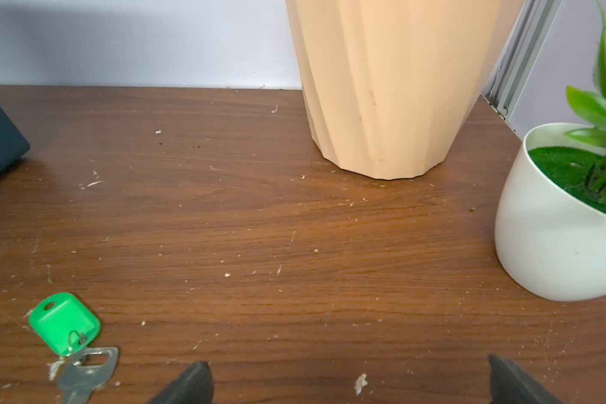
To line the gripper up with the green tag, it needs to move seventeen centimetres to the left.
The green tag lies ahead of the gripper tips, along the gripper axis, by six centimetres.
